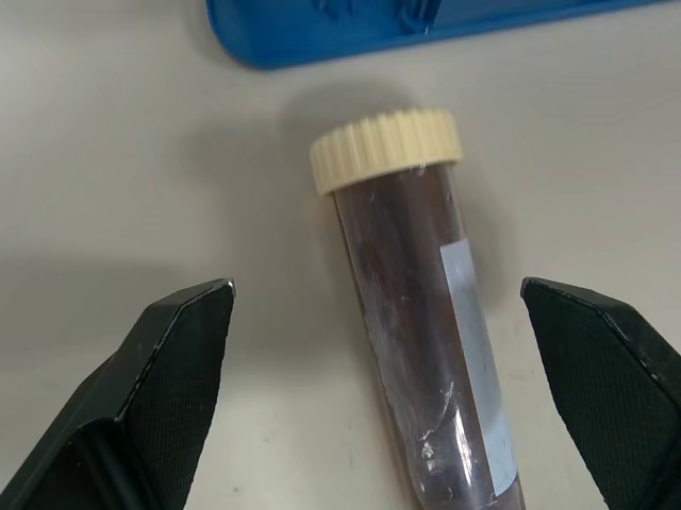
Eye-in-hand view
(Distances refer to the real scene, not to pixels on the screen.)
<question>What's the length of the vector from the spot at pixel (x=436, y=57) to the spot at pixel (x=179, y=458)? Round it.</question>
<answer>~12 cm</answer>
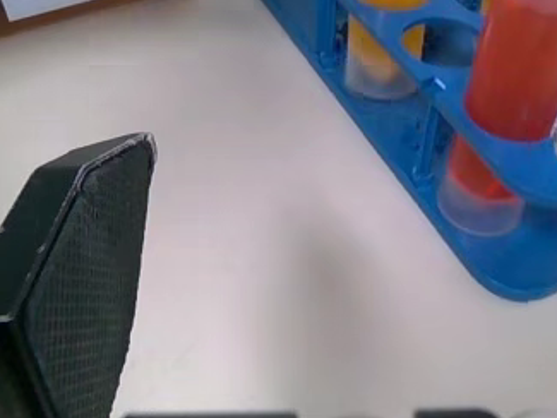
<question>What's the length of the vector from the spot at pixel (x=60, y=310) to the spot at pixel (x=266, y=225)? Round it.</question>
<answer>~15 cm</answer>
